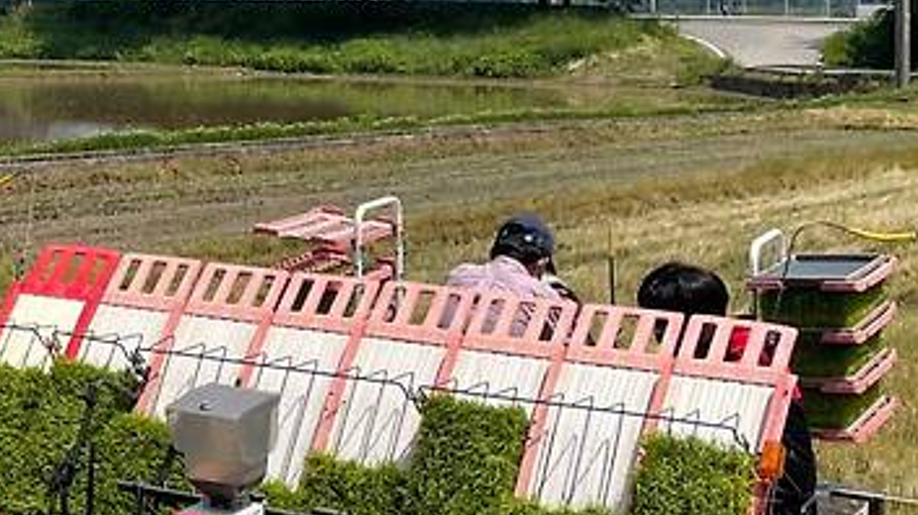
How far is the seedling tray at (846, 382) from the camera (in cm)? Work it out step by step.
Opposite edges: (805, 389), (896, 354)
True size ≈ 34.9 cm
Apparent size = √((896 - 805)² + (389 - 354)²) = 97 px
Focal length ≈ 1760 px
Depth = focal length × true size / apparent size = 1760 × 34.9 / 97 = 633.2 cm
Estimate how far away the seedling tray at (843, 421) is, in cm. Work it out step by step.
Opposite edges: (806, 410), (897, 405)
True size ≈ 32.8 cm
Apparent size = √((897 - 806)² + (410 - 405)²) = 91 px
Depth = focal length × true size / apparent size = 1760 × 32.8 / 91 = 634.4 cm
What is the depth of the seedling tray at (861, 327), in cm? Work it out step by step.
Opposite edges: (802, 336), (896, 304)
True size ≈ 34.7 cm
Apparent size = √((896 - 802)² + (336 - 304)²) = 99 px
Depth = focal length × true size / apparent size = 1760 × 34.7 / 99 = 616.9 cm
